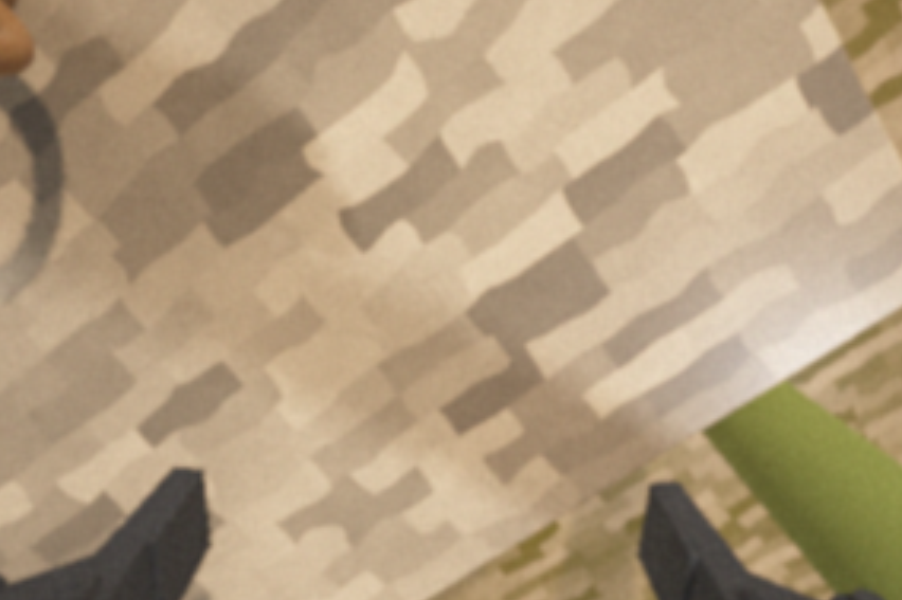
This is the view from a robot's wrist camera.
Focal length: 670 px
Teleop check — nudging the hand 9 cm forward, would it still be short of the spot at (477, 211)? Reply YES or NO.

YES

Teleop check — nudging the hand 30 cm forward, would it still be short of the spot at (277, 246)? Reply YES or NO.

NO

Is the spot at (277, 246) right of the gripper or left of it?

left

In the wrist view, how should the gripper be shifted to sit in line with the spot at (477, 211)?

right 1.6 cm and up 4.7 cm

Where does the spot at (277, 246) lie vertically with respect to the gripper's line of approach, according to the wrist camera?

up 3.5 cm

